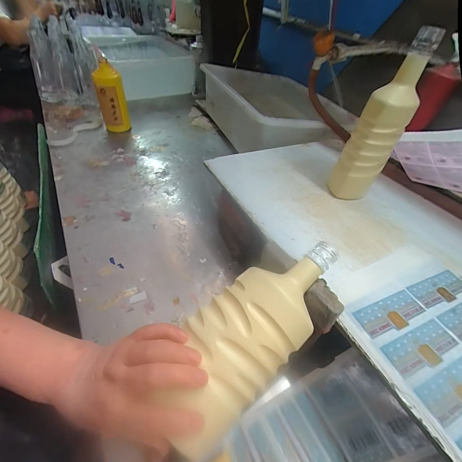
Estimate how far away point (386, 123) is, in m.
0.376
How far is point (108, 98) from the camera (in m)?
0.688
